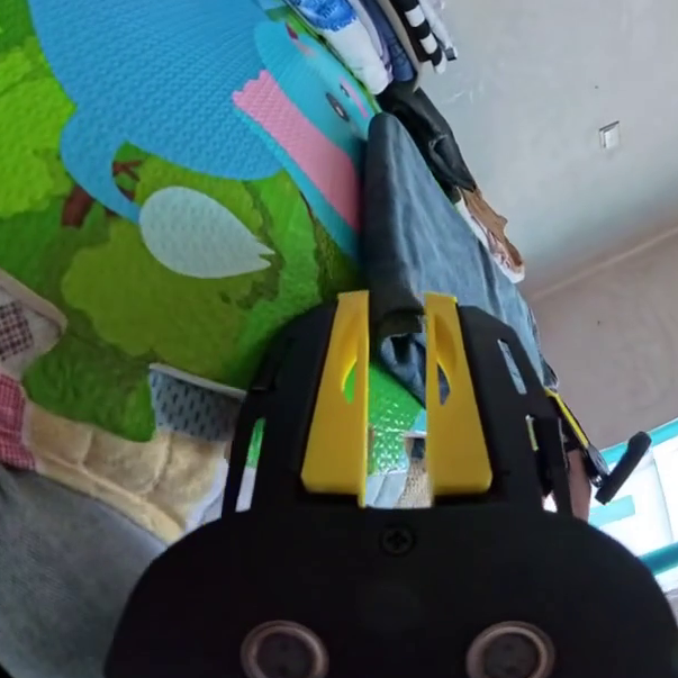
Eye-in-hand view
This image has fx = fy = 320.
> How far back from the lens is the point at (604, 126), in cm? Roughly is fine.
I'd estimate 79 centimeters.
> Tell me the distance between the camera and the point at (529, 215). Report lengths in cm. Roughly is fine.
I'd say 131 centimeters.
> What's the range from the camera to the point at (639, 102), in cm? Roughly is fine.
I'd estimate 64 centimeters.
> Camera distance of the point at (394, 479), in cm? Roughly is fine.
24 centimeters from the camera.
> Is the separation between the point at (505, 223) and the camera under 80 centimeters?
Nope.
